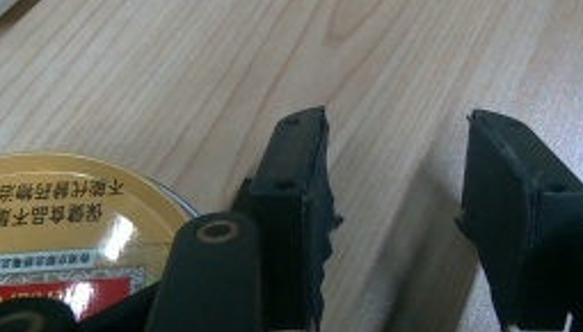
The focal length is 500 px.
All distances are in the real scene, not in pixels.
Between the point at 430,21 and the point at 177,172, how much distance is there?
0.07m

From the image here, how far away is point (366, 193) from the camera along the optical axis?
11.0cm

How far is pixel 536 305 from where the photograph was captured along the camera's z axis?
0.07 metres

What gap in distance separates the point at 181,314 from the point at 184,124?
6.8cm

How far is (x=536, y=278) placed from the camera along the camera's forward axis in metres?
0.07

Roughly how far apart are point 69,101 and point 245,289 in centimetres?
8.4

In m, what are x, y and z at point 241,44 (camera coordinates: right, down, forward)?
(-0.012, -0.030, 0.125)

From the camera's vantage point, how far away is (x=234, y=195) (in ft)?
0.37

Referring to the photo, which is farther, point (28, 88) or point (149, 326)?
point (28, 88)

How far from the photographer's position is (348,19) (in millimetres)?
126

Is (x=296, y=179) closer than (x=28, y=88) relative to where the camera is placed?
Yes

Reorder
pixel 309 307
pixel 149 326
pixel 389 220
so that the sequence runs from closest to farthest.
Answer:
pixel 149 326
pixel 309 307
pixel 389 220

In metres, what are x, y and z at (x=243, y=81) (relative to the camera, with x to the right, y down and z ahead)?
(-0.011, -0.021, 0.122)

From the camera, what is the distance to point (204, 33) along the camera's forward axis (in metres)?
0.13

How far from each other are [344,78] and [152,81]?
1.82 inches

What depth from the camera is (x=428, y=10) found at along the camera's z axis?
0.13m

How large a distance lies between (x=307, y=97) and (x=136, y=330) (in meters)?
0.07

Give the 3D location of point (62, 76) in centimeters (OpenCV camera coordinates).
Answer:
(-5.5, -2.2, 12.6)

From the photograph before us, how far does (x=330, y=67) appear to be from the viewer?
0.12 meters

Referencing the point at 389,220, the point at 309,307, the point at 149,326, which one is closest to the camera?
the point at 149,326

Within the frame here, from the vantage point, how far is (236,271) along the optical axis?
0.06 meters

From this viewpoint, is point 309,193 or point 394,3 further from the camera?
point 394,3
